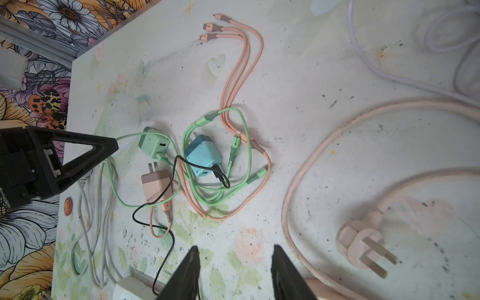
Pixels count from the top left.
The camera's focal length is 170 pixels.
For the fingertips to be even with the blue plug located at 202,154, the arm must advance 15.2cm.
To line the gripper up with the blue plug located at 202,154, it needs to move 4.3cm to the left.
